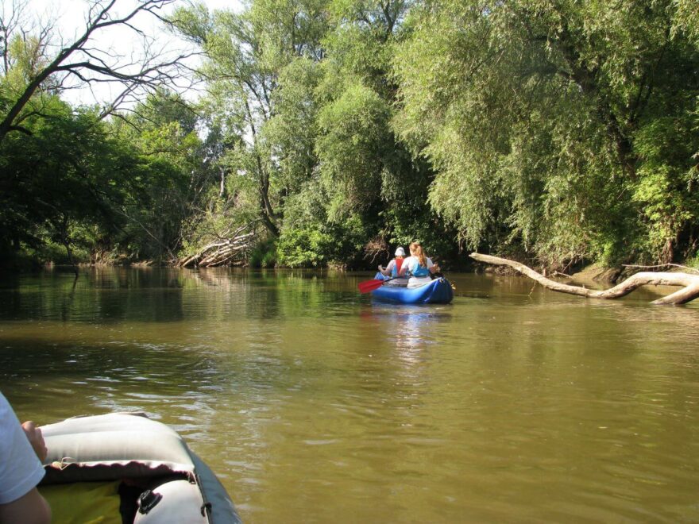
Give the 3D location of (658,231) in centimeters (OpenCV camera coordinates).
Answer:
(720, -71, 1466)

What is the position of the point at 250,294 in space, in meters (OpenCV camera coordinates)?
(-2.50, 0.81, 15.89)

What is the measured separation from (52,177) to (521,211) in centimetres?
1356

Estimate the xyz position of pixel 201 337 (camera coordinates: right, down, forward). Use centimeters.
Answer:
(-200, 103, 850)

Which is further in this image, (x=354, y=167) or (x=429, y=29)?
(x=354, y=167)

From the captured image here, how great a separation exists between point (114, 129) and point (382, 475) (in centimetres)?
2303

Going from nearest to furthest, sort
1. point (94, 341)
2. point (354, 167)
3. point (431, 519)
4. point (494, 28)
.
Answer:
point (431, 519) → point (94, 341) → point (494, 28) → point (354, 167)

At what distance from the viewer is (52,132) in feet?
58.0

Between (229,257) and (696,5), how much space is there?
89.1 feet

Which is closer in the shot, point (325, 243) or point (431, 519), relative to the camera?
point (431, 519)

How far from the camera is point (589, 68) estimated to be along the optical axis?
1343 cm

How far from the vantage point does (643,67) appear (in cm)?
1370

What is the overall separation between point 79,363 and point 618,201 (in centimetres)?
1309

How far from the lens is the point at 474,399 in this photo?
5125 millimetres

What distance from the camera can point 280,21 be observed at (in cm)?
3061

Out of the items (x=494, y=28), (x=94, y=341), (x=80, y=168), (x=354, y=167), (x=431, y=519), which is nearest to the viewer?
(x=431, y=519)

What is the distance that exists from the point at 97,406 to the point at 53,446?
2648 millimetres

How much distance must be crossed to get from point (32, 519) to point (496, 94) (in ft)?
46.7

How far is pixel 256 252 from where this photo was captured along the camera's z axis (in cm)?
3341

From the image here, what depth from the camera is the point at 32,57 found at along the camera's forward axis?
58.0ft

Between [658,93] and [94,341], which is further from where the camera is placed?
[658,93]

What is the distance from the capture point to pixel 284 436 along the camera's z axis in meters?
4.21

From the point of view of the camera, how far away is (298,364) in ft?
21.9
